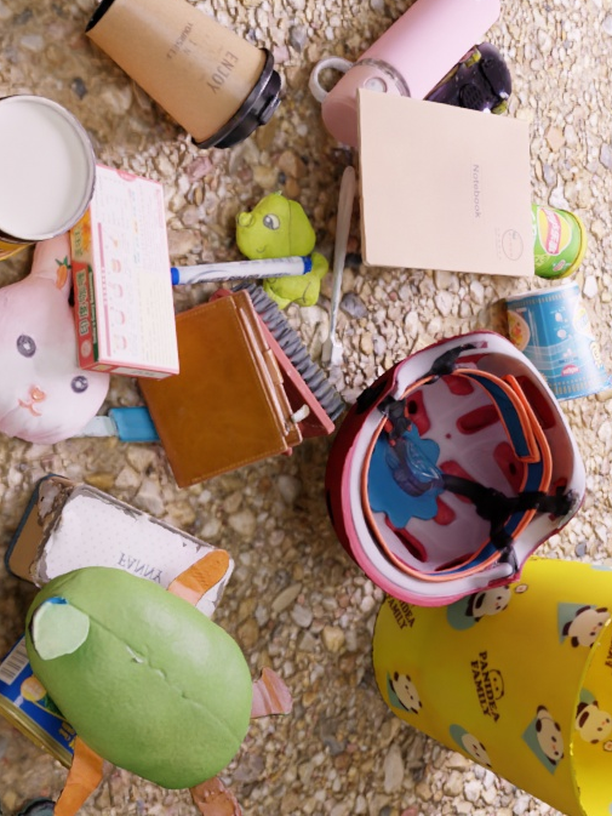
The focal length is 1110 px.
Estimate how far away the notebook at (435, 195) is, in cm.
96.7
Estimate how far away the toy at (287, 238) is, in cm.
94.4
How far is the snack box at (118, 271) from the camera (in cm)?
82.9
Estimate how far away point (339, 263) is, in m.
0.983
